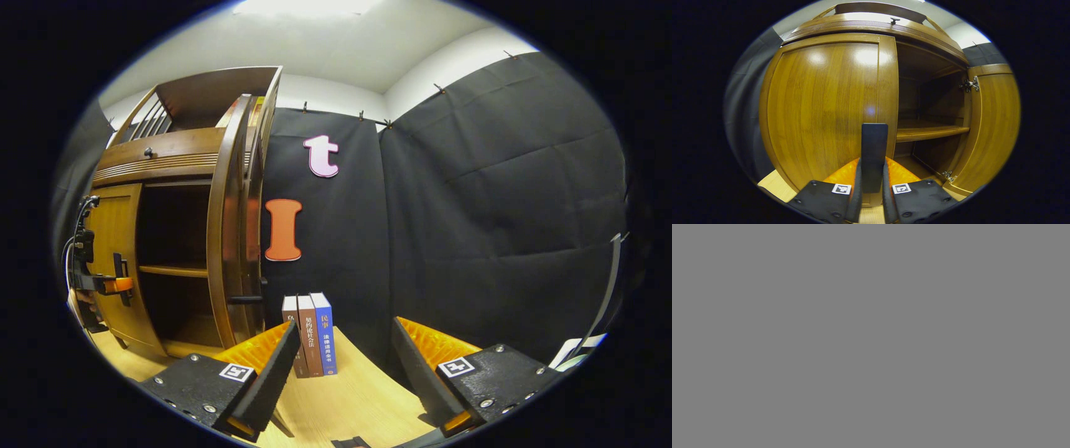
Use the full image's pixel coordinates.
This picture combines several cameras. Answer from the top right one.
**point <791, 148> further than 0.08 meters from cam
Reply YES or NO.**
YES

